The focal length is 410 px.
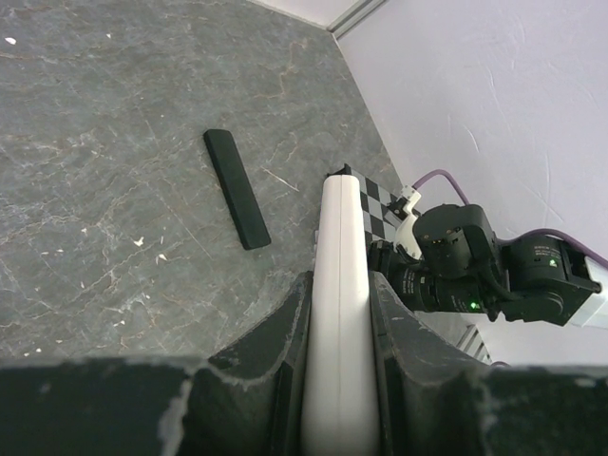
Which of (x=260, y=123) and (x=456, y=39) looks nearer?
(x=260, y=123)

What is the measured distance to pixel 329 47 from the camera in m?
0.85

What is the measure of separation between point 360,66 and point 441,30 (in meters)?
0.19

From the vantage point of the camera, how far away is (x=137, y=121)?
44.4 centimetres

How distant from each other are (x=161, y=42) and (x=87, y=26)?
8.5 centimetres

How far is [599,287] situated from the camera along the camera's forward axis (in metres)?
0.35

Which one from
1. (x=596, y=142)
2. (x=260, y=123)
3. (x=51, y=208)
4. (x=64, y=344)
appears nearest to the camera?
(x=64, y=344)

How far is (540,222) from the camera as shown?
750mm

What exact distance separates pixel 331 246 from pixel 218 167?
1.255ft

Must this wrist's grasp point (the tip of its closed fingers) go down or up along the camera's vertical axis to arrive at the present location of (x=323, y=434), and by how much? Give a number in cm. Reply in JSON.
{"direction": "down", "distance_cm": 2.3}

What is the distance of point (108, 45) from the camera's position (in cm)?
45.5

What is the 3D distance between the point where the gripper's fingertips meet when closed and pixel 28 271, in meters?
0.28

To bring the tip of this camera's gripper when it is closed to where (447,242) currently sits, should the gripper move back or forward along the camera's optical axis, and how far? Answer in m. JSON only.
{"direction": "forward", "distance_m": 0.225}

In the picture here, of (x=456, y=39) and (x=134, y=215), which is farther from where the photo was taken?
(x=456, y=39)

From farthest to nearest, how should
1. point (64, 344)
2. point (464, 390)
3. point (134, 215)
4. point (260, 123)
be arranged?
point (260, 123), point (134, 215), point (64, 344), point (464, 390)

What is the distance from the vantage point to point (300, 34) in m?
0.77

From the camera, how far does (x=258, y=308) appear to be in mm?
466

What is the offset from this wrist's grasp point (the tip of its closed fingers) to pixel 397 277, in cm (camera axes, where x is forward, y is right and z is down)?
(31.6, 9.4, 3.8)

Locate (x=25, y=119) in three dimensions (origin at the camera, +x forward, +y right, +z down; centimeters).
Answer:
(36.5, -23.0, -9.0)

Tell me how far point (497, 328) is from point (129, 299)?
76.0 centimetres

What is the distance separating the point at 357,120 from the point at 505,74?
295mm

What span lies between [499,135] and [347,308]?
78.2 centimetres

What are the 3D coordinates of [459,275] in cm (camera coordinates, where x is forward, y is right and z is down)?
(39.7, 15.6, 4.8)

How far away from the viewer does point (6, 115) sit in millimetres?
356

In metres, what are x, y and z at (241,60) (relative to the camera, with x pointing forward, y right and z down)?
(0.613, -0.089, -0.245)

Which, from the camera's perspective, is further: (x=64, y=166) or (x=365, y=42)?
(x=365, y=42)

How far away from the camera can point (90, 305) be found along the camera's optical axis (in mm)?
347
